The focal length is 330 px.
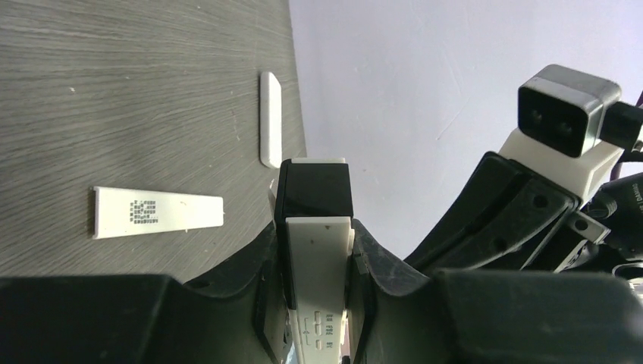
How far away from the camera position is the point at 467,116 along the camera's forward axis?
2.399 ft

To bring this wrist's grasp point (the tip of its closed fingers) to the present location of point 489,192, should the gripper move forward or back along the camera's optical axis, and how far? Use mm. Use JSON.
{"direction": "forward", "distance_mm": 50}

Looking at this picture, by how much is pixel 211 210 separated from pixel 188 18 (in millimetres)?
173

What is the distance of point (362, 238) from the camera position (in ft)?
0.37

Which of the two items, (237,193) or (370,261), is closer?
(370,261)

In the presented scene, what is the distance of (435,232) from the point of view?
0.663 feet

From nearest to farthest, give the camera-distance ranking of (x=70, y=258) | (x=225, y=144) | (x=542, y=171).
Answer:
(x=70, y=258) → (x=542, y=171) → (x=225, y=144)

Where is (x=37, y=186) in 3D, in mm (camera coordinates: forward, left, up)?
(150, 132, -2)

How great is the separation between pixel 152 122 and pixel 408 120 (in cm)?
61.5

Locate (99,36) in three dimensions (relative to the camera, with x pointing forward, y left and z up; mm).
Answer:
(191, 131, 86)

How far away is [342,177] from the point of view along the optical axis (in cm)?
11.2

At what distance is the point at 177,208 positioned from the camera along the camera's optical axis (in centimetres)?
25.3

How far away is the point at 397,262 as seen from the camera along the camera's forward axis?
91 millimetres

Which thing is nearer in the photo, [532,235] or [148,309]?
[148,309]

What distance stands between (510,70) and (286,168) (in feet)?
2.44

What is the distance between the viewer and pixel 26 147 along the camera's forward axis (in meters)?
0.15

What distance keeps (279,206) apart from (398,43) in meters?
0.69

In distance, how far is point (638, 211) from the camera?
0.681 feet

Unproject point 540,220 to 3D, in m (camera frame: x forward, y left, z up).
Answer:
(0.181, -0.122, -0.021)

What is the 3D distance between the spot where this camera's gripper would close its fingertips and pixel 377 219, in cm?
71.0

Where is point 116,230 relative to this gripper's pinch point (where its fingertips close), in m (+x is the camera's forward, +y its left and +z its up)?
(0.040, 0.116, -0.009)

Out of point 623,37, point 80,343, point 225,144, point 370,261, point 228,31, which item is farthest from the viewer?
point 623,37

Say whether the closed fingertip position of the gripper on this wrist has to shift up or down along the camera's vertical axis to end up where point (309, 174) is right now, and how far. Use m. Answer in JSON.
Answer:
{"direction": "up", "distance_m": 0.021}

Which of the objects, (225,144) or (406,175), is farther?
(406,175)

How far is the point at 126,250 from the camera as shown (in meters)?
0.20

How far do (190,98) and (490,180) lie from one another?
24.5 centimetres

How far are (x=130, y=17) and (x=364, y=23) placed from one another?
569 mm
